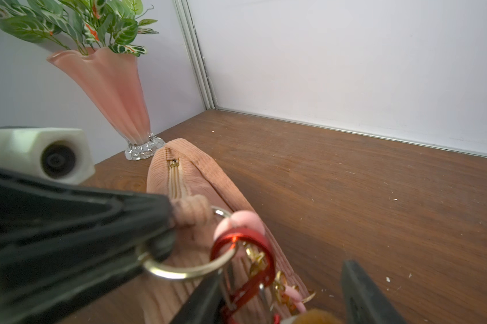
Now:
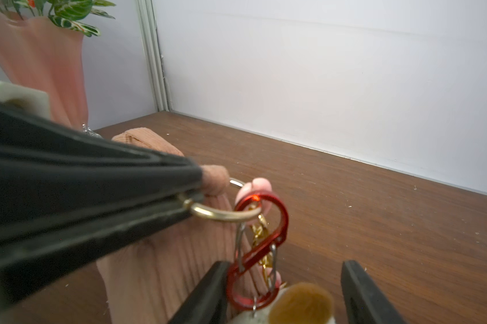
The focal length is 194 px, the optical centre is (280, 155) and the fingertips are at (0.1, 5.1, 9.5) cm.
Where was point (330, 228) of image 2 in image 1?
[369, 225]
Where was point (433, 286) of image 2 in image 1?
out of view
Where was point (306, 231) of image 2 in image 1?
[341, 228]
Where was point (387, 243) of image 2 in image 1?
[441, 245]
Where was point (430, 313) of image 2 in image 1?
out of view
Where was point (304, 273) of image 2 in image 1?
[336, 274]
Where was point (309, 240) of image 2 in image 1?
[344, 238]
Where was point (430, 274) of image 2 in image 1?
out of view
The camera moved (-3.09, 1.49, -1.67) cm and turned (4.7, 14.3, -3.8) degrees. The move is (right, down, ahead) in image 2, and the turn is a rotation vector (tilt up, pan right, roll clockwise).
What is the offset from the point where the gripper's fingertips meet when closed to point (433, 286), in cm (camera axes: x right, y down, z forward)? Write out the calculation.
Same point in image 1: out of view, so can't triangulate
Depth ~ 23.5 cm
Right of the camera ~ 18.5 cm
Down from the camera ~ 14.9 cm
Offset = (right, down, depth) - fingertips = (18.5, 14.9, 23.5) - (0.1, 5.1, 9.5) = (18.4, 9.8, 14.0) cm
Between the fingers? no
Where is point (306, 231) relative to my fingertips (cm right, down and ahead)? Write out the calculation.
Same point in image 1: (341, 228)
Lens distortion: small
With the camera's turn undone = (341, 228) rotated by (-4.7, -14.3, 3.8) degrees = (287, 246)
Disparity in x = 287 - 306 = -19 px
Pixels from centre = 287 - 280 = 7 px
Depth = (focal length * move right - pixels from centre * move ahead) / disparity = (194 * (-3.09) - 7 * (-1.67)) / (-19) = (-599.46 - (-11.69)) / (-19) = -587.77 / (-19) = 30.9 cm
Right of the camera ~ 4.0 cm
Down from the camera ~ 11.3 cm
Offset = (right, down, depth) - fingertips = (4.0, 11.3, 30.9) - (0.1, 5.1, 9.5) = (3.9, 6.2, 21.4) cm
Between the fingers? no
